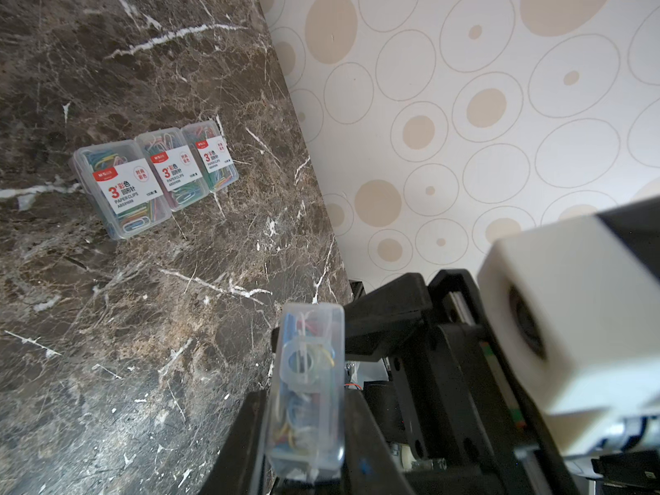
what is distance between the point at column 120, row 235 and the point at column 448, row 426
Use inches. 9.9 in
how far is it the point at column 97, row 90 to the point at column 34, row 169
Use inches. 3.5 in
Length of the straight line joining the point at column 204, row 288 and the point at column 582, row 117? Use inches. 24.2 in
The point at column 34, row 169 or the point at column 204, row 288, which one's closer? the point at column 34, row 169
quick check: the point at column 97, row 90 or the point at column 17, row 257 closer to cam? the point at column 17, row 257
which one is more distant the point at column 120, row 235 or the point at column 448, row 426 the point at column 120, row 235
Tell me if the point at column 582, row 117 is beyond 9 in from the camera. yep
